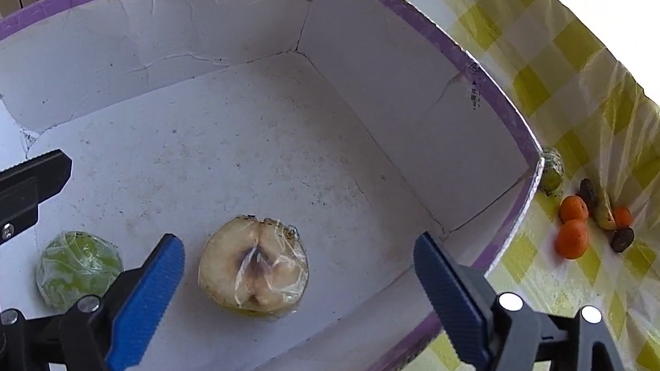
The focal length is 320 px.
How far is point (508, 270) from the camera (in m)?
0.24
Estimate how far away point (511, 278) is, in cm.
23.4
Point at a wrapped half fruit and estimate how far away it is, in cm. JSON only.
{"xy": [253, 268], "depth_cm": 17.2}
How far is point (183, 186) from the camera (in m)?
0.22
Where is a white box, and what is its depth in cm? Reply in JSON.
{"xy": [250, 132], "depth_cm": 26.3}
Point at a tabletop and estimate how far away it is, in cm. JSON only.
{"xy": [562, 80], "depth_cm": 32.6}
